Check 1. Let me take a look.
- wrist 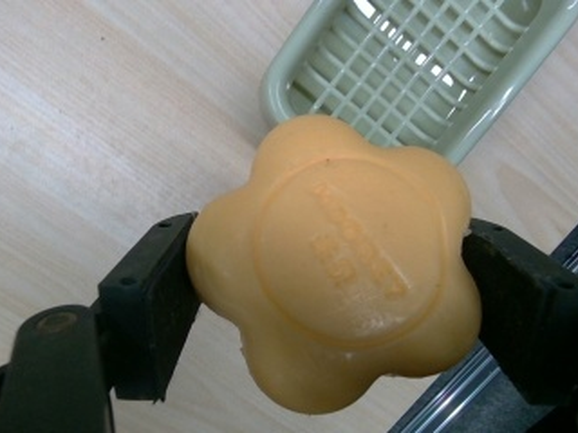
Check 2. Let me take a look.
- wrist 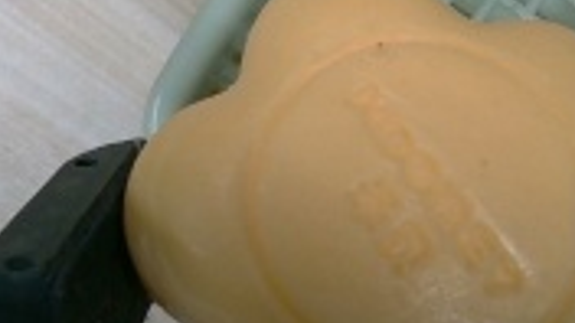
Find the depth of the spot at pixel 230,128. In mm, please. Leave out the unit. 78
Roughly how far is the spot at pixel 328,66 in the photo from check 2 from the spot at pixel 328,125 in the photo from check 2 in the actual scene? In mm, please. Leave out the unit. 7
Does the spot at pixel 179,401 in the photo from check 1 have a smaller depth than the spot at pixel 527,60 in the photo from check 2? no
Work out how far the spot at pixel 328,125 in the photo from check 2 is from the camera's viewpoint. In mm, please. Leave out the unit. 73
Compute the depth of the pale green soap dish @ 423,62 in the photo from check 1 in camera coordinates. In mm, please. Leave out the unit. 179
